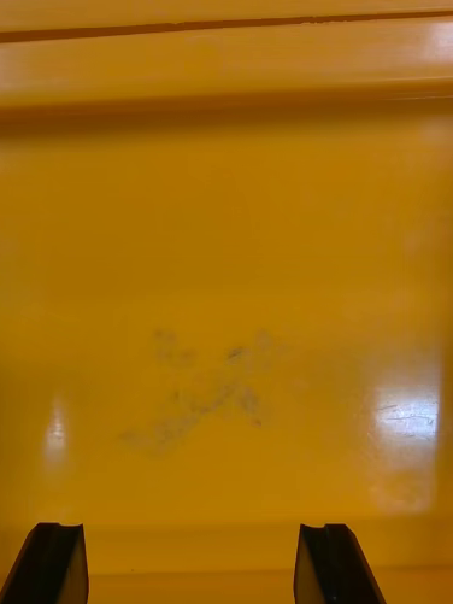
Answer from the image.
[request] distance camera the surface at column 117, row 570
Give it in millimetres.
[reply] 285 millimetres
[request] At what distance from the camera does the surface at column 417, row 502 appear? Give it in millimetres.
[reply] 276 millimetres
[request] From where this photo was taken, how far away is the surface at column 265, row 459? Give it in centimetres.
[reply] 25.6 centimetres
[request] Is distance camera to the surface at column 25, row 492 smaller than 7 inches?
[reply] no
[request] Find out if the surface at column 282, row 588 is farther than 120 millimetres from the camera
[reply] yes
